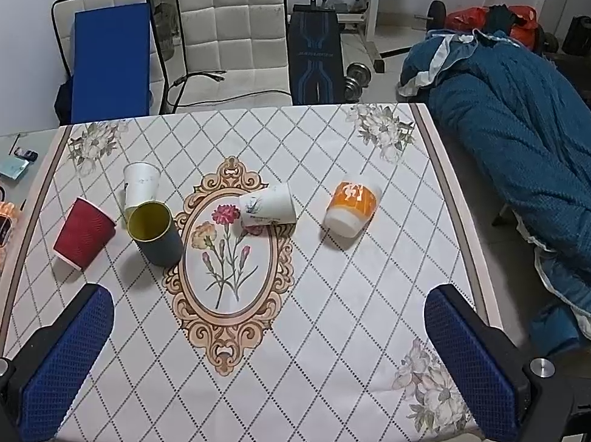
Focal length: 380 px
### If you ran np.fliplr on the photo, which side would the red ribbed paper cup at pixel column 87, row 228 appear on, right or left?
right

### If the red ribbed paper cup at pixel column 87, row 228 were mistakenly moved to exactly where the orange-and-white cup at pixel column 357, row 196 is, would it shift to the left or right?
right

